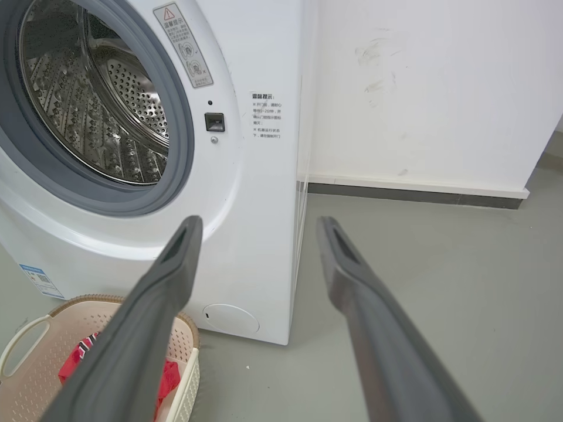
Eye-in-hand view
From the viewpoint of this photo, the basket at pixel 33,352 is 17.6 inches away.
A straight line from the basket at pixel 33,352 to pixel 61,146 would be 14.5 inches long.
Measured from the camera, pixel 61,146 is 19.3 inches away.
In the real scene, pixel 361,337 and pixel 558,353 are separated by 31.8 inches, point to point.
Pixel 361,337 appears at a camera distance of 3.0 inches.
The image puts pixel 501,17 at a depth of 27.1 inches.
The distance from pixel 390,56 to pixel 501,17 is 9.8 inches.
